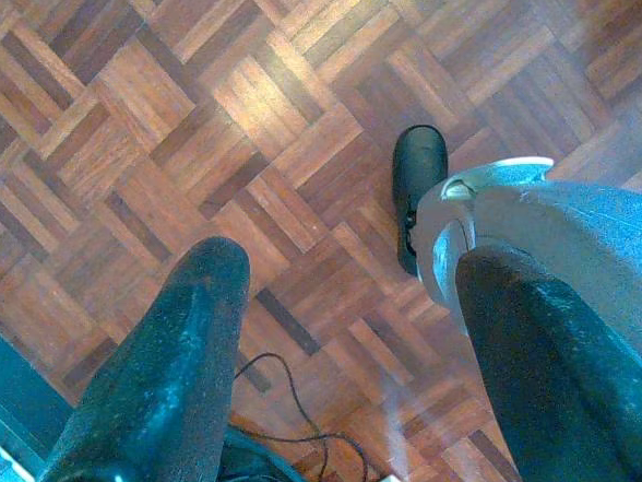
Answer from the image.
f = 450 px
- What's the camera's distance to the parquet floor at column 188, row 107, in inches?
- 24.8 inches.
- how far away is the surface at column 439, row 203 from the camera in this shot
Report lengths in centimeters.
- 31.3 centimeters.
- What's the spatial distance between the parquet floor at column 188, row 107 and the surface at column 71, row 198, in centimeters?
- 23.9 centimeters.
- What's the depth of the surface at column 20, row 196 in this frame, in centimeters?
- 68.9 centimeters.
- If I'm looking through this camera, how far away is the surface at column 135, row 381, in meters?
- 0.057 meters.
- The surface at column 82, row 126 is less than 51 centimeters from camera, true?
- No.
